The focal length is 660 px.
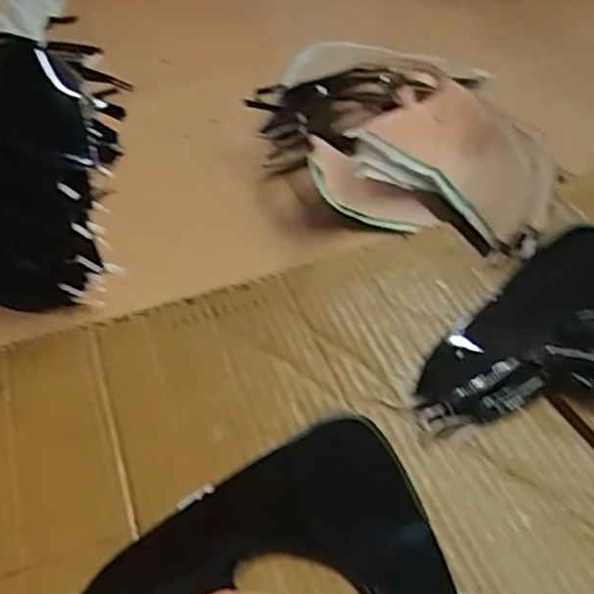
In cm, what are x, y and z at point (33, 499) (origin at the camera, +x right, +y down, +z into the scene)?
(-15.8, 12.2, 39.3)

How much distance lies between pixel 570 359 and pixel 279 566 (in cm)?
22.5

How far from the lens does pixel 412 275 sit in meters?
0.513

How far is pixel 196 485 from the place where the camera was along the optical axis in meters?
0.394

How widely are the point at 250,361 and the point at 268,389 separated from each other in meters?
0.029

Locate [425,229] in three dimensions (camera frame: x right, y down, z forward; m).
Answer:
(0.109, -0.057, 0.561)

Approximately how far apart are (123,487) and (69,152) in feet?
0.731

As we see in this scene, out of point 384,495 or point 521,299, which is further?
point 521,299

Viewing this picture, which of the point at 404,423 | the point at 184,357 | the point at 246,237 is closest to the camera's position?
the point at 404,423

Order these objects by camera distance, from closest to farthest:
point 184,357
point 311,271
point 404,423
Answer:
point 404,423 → point 184,357 → point 311,271

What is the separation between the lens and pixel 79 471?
1.329ft

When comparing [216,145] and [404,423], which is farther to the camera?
[216,145]

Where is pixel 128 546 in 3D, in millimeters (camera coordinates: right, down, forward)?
(-96, 142, 370)

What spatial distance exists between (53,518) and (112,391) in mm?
94

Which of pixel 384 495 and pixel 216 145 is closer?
pixel 384 495

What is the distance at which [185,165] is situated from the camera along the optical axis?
2.196 ft

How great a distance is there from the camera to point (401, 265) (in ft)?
1.716

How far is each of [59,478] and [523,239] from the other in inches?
14.87

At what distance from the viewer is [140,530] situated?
0.376m

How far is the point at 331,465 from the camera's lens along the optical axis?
0.396m

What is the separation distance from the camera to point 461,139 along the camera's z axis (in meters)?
0.553

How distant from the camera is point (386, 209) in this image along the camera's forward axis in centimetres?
57.6
